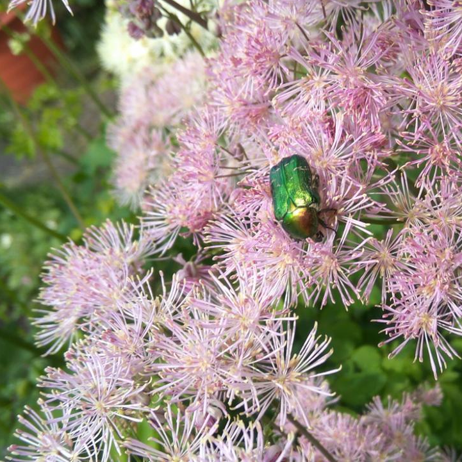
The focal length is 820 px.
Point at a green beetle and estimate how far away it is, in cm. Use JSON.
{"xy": [297, 198], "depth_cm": 15.7}
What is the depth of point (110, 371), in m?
0.16
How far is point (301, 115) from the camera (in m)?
0.17
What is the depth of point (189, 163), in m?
0.18
